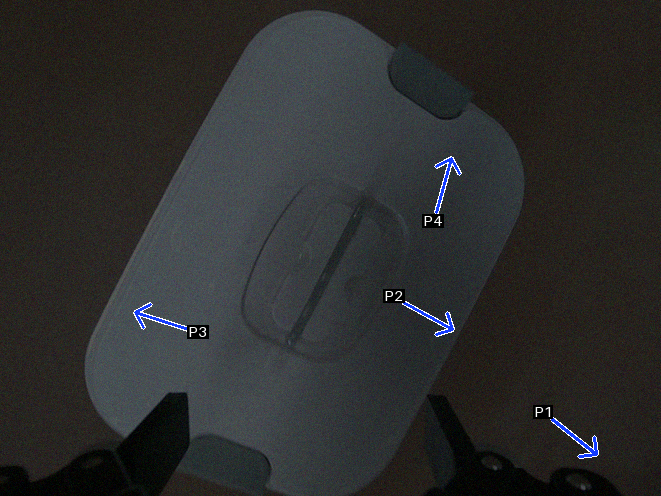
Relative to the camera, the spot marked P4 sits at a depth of 30.0 cm.
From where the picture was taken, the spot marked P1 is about 40.2 cm away.
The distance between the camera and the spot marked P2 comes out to 31.9 cm.
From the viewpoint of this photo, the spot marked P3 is 26.6 cm away.
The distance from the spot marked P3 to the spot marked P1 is 45.2 cm.
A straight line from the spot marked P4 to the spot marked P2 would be 13.3 cm long.
